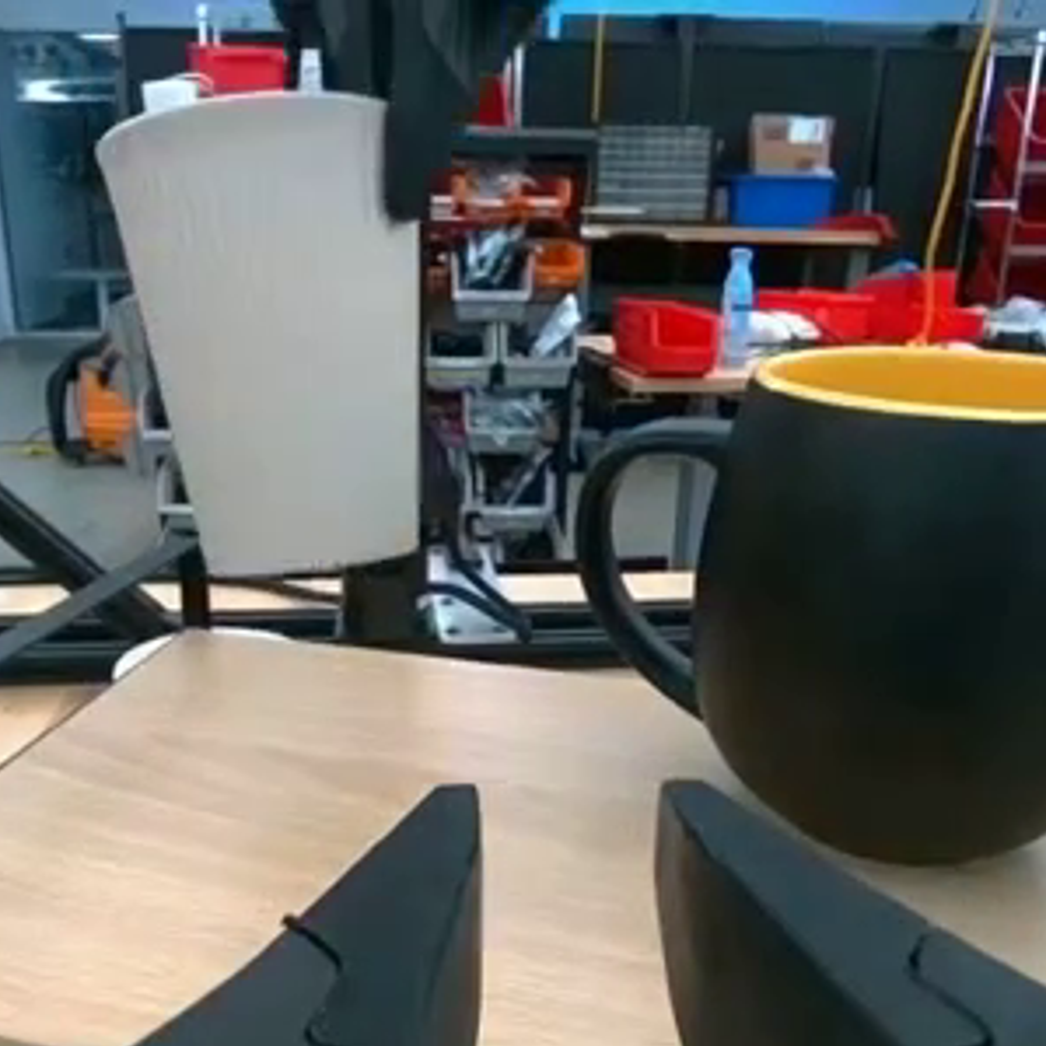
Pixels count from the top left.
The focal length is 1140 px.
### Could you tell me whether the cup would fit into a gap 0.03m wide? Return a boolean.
False

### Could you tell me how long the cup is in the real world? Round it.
0.11m.

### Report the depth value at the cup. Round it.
0.27m.

